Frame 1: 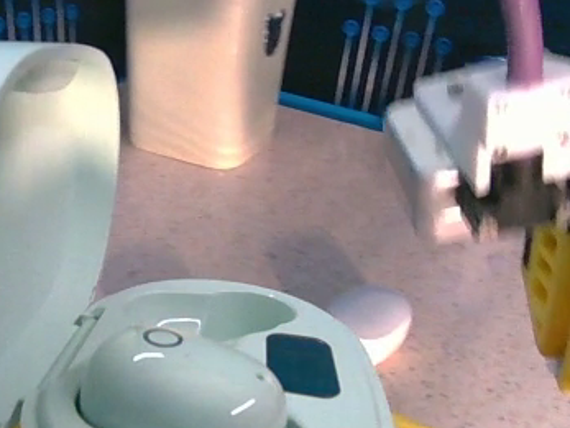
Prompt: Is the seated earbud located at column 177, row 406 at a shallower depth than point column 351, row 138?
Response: Yes

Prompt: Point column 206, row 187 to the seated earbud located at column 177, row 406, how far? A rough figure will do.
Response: Roughly 20 inches

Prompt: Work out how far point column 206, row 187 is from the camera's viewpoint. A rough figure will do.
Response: Roughly 22 inches

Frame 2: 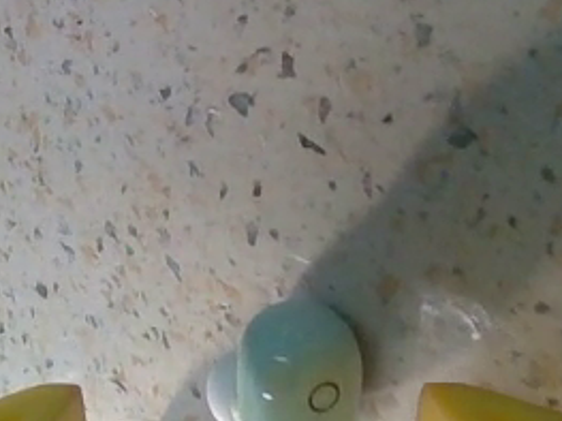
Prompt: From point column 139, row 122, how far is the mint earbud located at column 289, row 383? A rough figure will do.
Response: Roughly 2 inches

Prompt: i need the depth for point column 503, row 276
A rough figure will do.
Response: Roughly 4 inches

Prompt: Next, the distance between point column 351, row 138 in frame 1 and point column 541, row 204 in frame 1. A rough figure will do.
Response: Roughly 21 inches

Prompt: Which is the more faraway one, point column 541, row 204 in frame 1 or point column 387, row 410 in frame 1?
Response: Point column 541, row 204 in frame 1

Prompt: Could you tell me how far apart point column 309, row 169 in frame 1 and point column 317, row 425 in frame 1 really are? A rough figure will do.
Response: Roughly 22 inches

